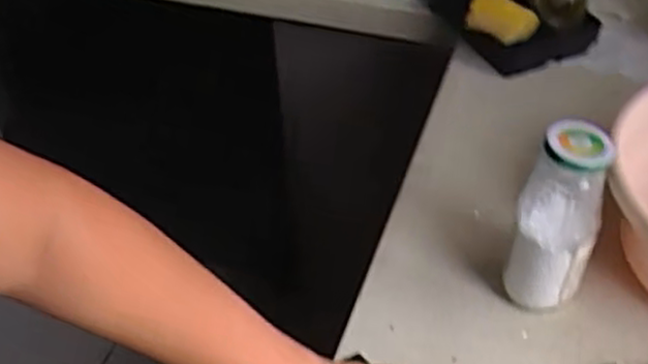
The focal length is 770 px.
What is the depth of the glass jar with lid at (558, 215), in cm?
60.8
